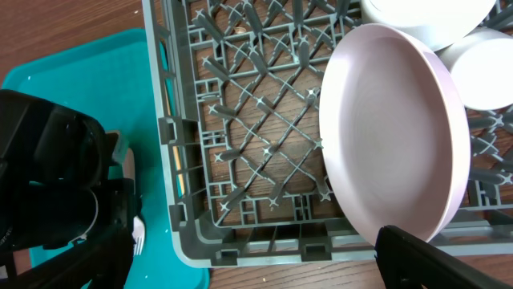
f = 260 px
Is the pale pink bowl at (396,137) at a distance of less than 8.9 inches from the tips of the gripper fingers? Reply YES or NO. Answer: YES
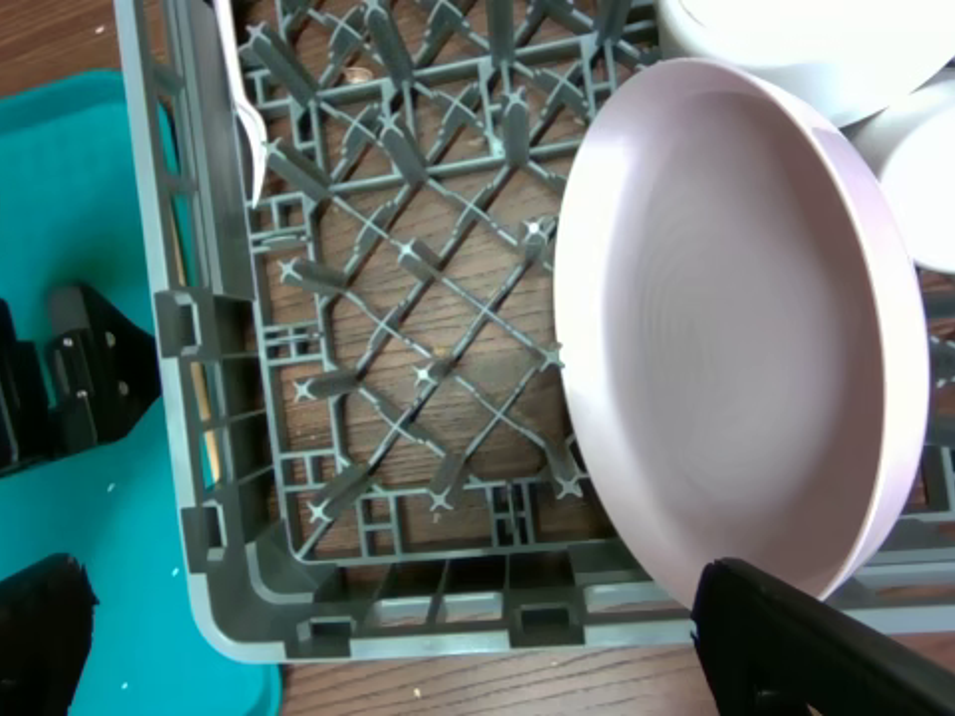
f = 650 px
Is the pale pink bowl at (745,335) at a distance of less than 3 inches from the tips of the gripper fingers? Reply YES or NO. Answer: NO
